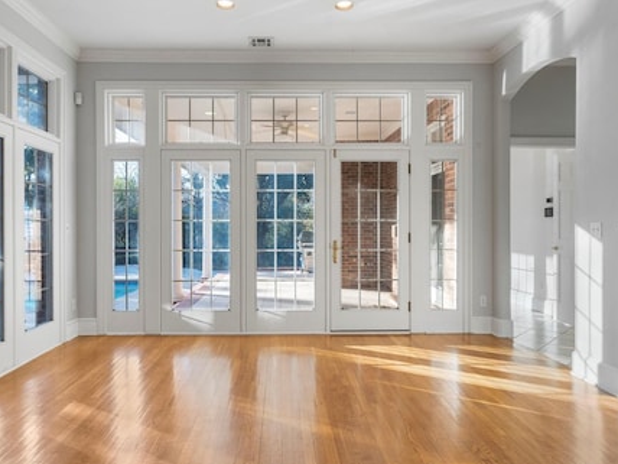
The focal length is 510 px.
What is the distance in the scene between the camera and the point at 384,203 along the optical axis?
5609 mm

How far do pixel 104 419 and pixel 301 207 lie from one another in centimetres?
313

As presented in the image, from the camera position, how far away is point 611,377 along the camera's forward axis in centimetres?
365

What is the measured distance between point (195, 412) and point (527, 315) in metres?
5.46

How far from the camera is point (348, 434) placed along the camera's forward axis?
282 centimetres

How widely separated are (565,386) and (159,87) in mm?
4710

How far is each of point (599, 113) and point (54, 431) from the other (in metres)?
4.22

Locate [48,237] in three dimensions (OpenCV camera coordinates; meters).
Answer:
(-2.54, 0.06, 4.80)

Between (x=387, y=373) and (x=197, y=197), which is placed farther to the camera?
(x=197, y=197)

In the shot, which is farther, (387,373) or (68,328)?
(68,328)

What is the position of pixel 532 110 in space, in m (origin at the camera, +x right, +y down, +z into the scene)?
(2.67, -1.46, 6.24)

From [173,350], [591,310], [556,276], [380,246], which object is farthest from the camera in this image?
[556,276]

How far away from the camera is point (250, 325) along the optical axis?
5.48 meters

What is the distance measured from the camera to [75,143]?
5344 millimetres

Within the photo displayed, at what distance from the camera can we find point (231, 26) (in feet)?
15.6

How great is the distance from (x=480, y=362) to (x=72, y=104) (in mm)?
4772

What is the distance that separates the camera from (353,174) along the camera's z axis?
5589mm

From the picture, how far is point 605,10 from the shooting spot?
377 centimetres

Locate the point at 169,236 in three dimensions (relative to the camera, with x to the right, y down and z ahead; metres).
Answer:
(-1.51, 0.05, 5.40)

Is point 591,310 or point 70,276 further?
point 70,276

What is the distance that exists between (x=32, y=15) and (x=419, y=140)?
3.95 m

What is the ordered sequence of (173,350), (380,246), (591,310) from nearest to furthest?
1. (591,310)
2. (173,350)
3. (380,246)

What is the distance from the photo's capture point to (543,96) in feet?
20.5
